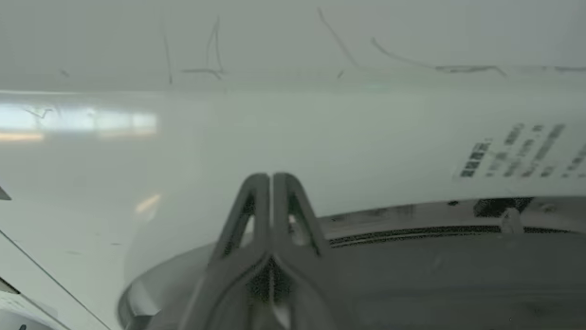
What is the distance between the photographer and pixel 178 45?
0.488 ft

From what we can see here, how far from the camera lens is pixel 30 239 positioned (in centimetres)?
22.3

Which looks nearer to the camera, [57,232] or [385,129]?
[385,129]

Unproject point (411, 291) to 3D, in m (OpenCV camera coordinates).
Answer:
(0.041, 0.044, 0.167)

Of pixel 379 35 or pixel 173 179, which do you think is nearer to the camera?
pixel 379 35

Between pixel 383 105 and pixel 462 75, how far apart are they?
2.4 centimetres

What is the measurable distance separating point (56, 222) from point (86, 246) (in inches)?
0.98

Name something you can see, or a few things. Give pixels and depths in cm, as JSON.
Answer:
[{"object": "door", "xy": [516, 297], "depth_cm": 16.4}]

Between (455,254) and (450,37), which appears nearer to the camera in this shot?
(450,37)

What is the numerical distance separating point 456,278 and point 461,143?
0.159ft

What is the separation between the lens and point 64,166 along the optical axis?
0.557 ft

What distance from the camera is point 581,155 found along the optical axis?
0.542ft

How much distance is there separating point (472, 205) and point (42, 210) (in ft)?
0.584

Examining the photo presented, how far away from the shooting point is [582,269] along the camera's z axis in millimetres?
169

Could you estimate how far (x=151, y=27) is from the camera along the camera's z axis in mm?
155

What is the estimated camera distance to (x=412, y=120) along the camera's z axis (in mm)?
150

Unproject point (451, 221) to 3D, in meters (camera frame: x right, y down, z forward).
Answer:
(0.060, 0.021, 0.183)

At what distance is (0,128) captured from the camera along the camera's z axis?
6.01 inches
